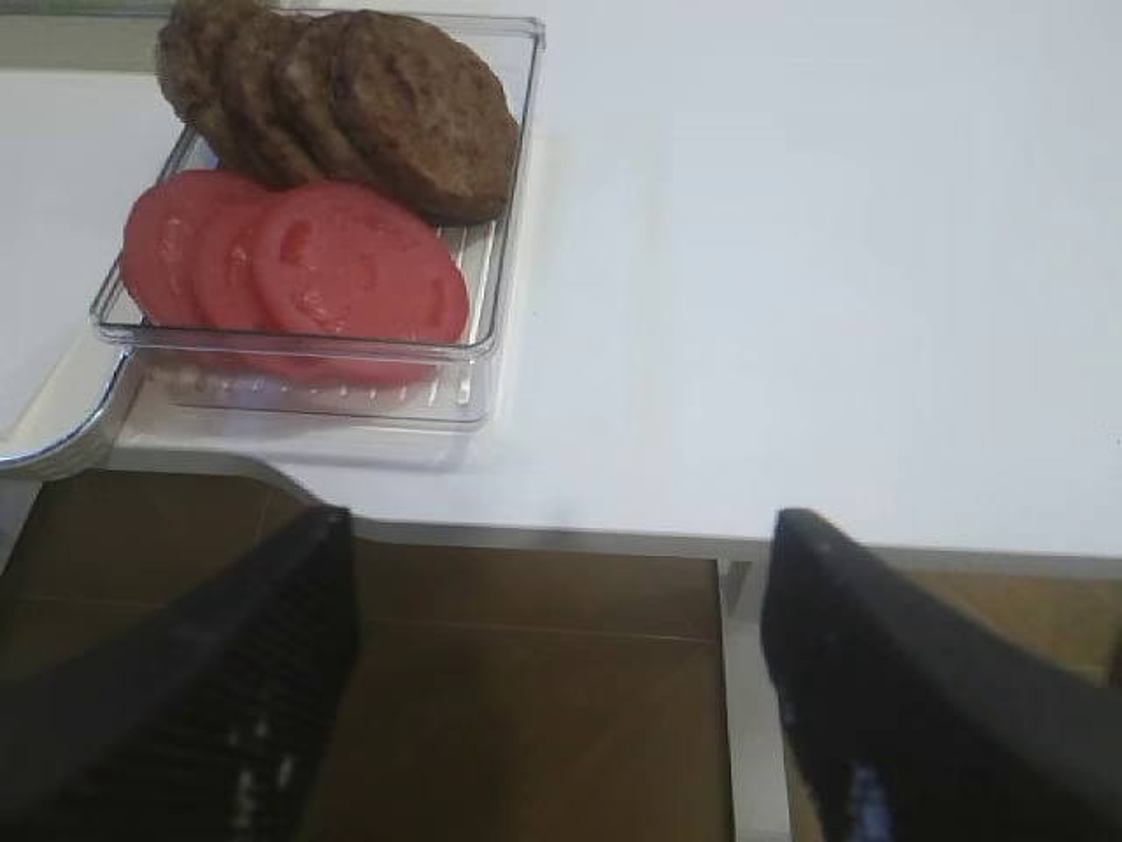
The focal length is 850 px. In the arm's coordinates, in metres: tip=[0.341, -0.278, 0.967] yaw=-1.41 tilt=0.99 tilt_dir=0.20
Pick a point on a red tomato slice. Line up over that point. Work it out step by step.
Red tomato slice: at (169, 214)
Spot straight below the gripper: (589, 783)
Gap right in the image ≈ -0.141 m
Gap up in the image ≈ 0.172 m
Image right, in the arm's axes = (cos(yaw), sin(yaw)) = (cos(-1.41), sin(-1.41)) = (0.160, -0.987)
Image up, in the arm's axes = (-sin(yaw), cos(yaw)) = (0.987, 0.160)
Move = gap right × image right + gap up × image up = -0.141 × (0.160, -0.987) + 0.172 × (0.987, 0.160) = (0.147, 0.167) m
New position = tip + move = (0.341, -0.278) + (0.147, 0.167) = (0.488, -0.111) m
Distance to move = √(0.147² + 0.167²) = 0.222 m
Lined up before the move (within 0.02 m)? 0.222 ≥ 0.02, so no
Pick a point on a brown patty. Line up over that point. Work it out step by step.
Brown patty: at (418, 100)
Spot straight below the gripper: (589, 783)
Gap right in the image ≈ -0.064 m
Gap up in the image ≈ 0.244 m
Image right, in the arm's axes = (cos(yaw), sin(yaw)) = (cos(-1.41), sin(-1.41)) = (0.160, -0.987)
Image up, in the arm's axes = (-sin(yaw), cos(yaw)) = (0.987, 0.160)
Move = gap right × image right + gap up × image up = -0.064 × (0.160, -0.987) + 0.244 × (0.987, 0.160) = (0.231, 0.102) m
New position = tip + move = (0.341, -0.278) + (0.231, 0.102) = (0.572, -0.176) m
Distance to move = √(0.231² + 0.102²) = 0.253 m
Lined up before the move (within 0.02 m)? 0.253 ≥ 0.02, so no
